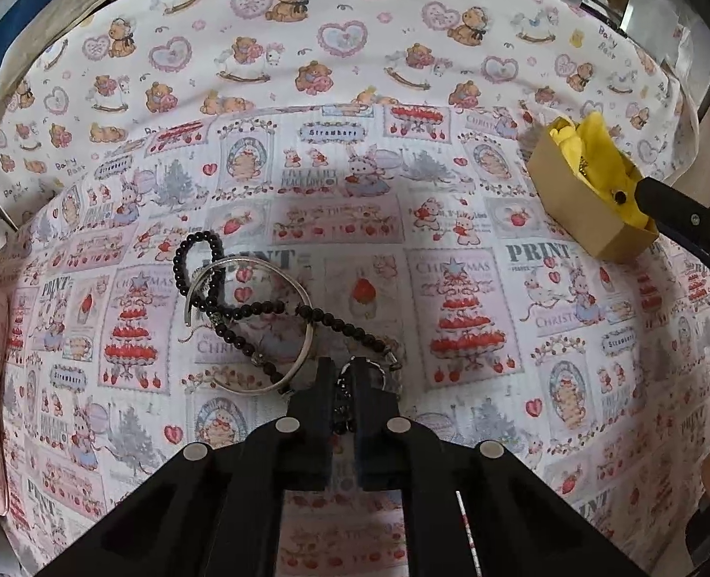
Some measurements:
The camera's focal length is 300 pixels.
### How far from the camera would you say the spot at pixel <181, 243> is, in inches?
The camera is 5.9 inches from the spot at pixel <181, 243>.

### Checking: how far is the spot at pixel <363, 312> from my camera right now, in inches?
Estimated at 5.6 inches.

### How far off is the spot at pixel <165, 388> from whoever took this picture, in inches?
The spot at pixel <165, 388> sits about 4.7 inches away.

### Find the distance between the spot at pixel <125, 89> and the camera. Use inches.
I'd estimate 6.0 inches.

